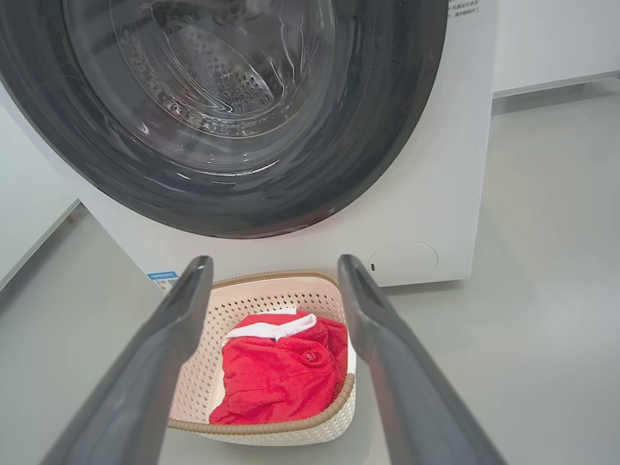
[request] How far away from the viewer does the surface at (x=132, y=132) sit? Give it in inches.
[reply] It's 17.1 in away.
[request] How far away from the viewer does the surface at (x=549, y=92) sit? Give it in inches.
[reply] It's 40.8 in away.
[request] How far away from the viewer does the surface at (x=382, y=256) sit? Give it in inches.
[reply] It's 20.9 in away.
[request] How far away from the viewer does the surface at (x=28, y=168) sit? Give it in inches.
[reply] It's 42.1 in away.
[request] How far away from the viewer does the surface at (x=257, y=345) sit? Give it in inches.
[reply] It's 18.6 in away.
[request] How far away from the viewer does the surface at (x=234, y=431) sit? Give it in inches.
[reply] It's 13.4 in away.
